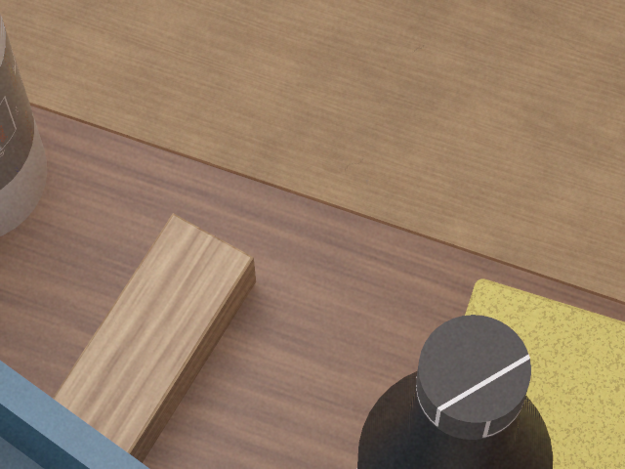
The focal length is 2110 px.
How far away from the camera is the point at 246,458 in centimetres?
78.9

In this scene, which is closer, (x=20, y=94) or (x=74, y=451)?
(x=74, y=451)

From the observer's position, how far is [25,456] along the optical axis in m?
0.79

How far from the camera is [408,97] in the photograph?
4.930ft

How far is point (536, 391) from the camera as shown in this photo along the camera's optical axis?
2.534 feet

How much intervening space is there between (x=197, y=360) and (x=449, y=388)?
24.3 cm

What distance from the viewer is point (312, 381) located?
0.80 meters

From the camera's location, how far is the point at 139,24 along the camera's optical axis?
152.5cm

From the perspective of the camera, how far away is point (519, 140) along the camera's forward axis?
4.889 ft

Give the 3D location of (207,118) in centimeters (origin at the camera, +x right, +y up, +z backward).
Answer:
(-7.5, 8.2, -149.8)

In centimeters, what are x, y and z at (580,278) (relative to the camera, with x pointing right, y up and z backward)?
(18.5, -3.1, -145.3)

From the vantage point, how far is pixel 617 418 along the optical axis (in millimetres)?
769

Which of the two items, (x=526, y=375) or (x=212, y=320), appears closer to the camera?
(x=526, y=375)

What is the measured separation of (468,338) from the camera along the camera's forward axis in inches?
22.17

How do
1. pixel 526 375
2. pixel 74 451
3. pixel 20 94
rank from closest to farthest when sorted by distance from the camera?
pixel 526 375 < pixel 74 451 < pixel 20 94

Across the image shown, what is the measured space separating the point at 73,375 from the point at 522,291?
6.68 inches

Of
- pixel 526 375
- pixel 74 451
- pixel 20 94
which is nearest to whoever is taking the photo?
pixel 526 375

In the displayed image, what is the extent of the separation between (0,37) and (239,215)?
147mm

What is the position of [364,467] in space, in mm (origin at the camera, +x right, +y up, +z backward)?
(16, -71, -642)

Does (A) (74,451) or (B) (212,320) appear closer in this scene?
(A) (74,451)

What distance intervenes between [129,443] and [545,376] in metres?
0.15

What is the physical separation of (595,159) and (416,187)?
12.8 centimetres

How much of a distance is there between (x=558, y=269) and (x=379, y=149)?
0.15 meters
